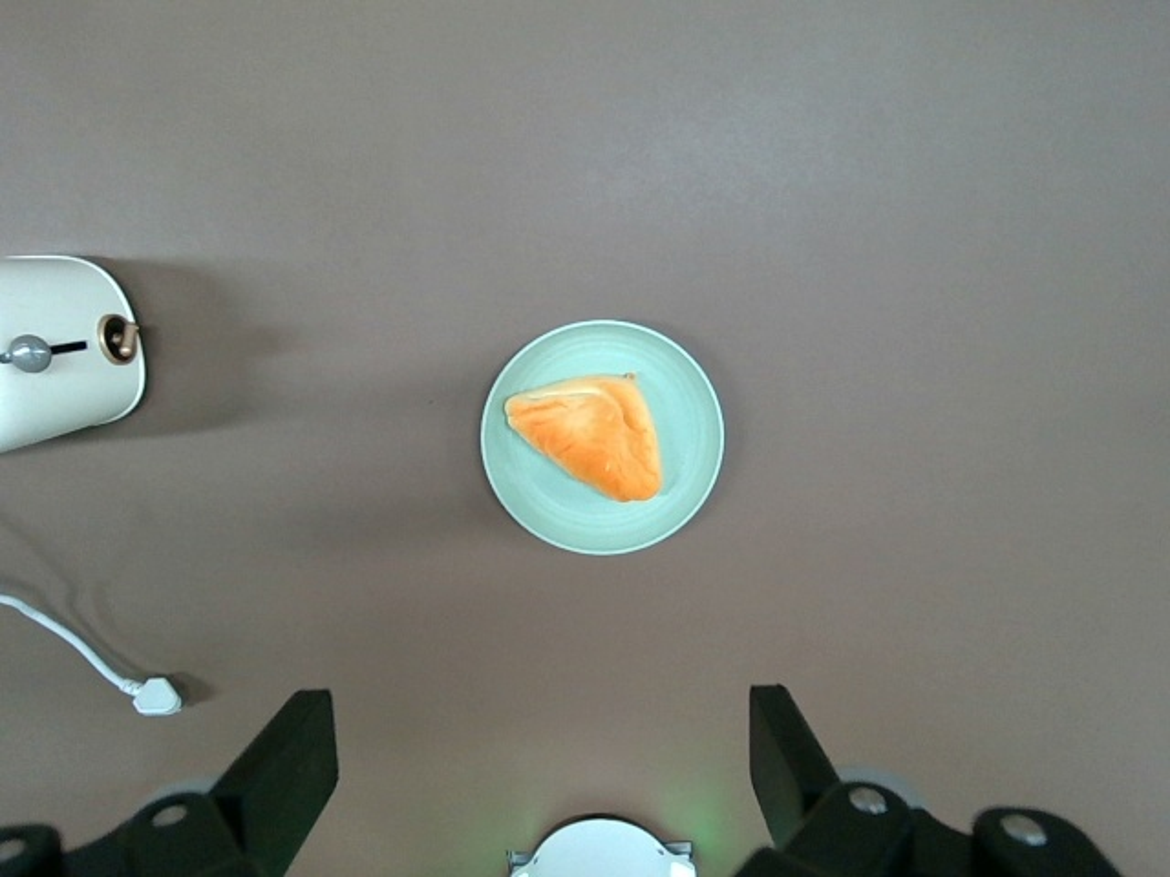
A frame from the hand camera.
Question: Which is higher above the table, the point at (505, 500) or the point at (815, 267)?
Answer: the point at (505, 500)

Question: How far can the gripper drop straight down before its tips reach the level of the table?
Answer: 45 cm

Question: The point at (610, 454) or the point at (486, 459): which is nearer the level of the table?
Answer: the point at (486, 459)

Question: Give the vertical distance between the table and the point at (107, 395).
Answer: 6 cm

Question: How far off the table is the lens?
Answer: 58 cm

